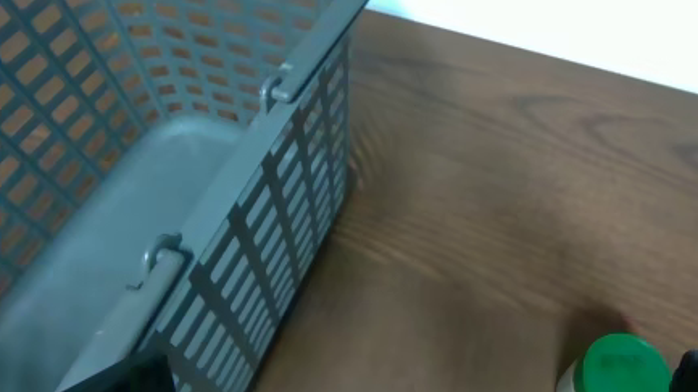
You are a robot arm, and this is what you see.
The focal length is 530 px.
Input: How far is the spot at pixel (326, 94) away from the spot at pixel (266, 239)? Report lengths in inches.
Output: approximately 4.0 in
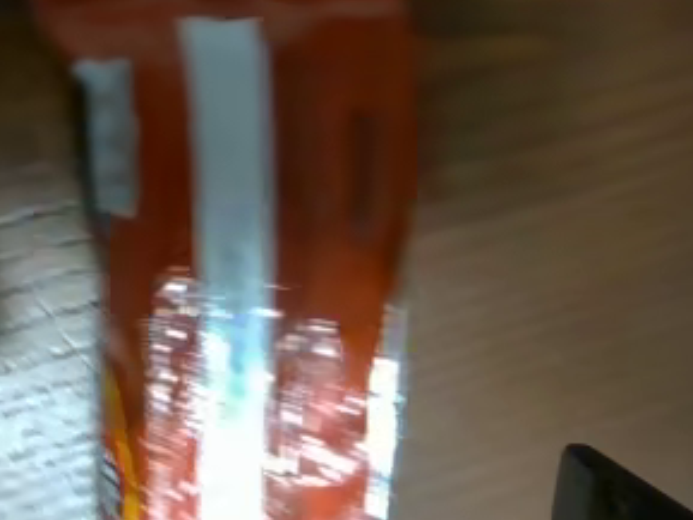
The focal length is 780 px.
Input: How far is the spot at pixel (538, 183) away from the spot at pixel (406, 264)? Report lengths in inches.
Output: approximately 1.1 in
